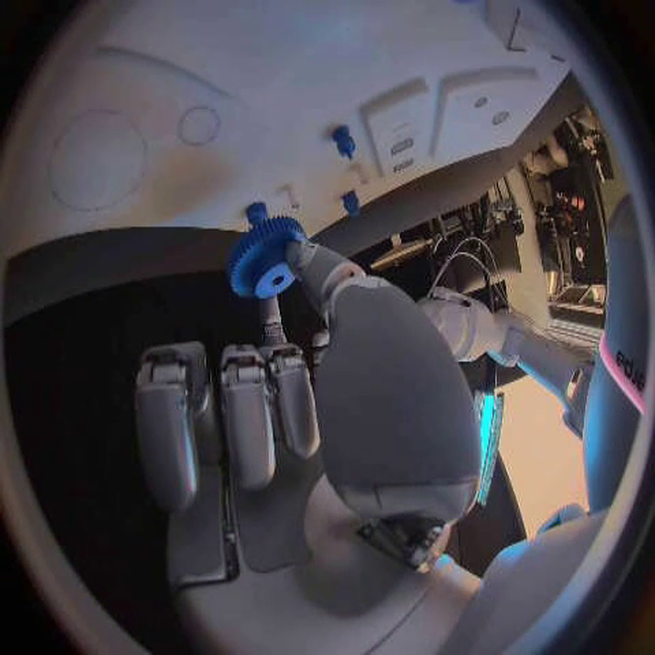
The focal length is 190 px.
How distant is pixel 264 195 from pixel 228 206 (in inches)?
1.42

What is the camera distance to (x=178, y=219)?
0.125 meters

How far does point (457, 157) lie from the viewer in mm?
174

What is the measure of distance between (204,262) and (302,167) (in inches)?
7.33

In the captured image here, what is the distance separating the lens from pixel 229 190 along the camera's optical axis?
132 mm

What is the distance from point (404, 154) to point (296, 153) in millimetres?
118

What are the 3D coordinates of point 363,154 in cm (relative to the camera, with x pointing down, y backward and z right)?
(-13.7, -15.1, 4.2)

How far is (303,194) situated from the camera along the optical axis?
18.9 centimetres

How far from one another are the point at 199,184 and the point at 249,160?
0.135ft

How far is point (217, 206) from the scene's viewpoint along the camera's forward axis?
5.58 inches

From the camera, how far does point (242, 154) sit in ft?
0.340

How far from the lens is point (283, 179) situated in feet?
0.493

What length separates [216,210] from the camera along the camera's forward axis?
0.478 ft

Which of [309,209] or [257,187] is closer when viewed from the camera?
[257,187]

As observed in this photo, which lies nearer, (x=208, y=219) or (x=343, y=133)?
(x=343, y=133)

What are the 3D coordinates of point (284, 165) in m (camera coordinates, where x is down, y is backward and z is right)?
(-0.111, -0.134, -0.032)

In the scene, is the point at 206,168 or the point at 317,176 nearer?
the point at 206,168

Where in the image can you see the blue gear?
(266, 258)
